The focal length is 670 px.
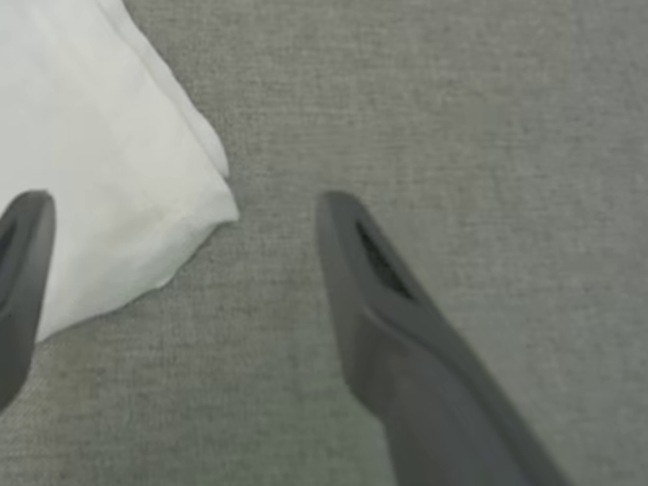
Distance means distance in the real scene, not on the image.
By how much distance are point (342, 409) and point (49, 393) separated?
0.065 m

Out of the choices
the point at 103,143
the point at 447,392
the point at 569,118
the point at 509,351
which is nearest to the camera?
the point at 447,392

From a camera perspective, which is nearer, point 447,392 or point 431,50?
point 447,392

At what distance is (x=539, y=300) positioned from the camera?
0.582 ft

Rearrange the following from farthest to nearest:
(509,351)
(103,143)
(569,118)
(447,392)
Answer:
(569,118), (509,351), (103,143), (447,392)

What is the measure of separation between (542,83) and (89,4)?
126 mm

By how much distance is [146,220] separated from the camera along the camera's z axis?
0.150m

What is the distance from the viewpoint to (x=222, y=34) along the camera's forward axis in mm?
171

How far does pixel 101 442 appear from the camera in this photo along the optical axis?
13.8 centimetres

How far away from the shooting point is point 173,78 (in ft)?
0.532

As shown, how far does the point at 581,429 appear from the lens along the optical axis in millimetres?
172

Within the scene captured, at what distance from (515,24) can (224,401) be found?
0.134 metres

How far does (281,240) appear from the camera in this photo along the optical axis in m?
0.161

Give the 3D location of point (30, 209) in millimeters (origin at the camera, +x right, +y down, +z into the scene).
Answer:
(-45, -5, 96)

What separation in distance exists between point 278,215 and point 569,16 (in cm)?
11.1

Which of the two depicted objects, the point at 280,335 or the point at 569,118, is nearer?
the point at 280,335

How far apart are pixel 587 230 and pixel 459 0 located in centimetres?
7.2

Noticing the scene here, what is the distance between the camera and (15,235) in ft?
0.297

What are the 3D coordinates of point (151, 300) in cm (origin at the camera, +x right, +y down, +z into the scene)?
(-3.9, 1.3, 14.8)

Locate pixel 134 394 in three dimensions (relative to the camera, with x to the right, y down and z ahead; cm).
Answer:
(-4.1, 3.3, 14.2)

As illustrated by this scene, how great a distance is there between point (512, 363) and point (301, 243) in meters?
0.056

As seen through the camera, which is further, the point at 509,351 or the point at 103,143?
the point at 509,351

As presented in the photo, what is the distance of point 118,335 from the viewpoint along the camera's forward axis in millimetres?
145
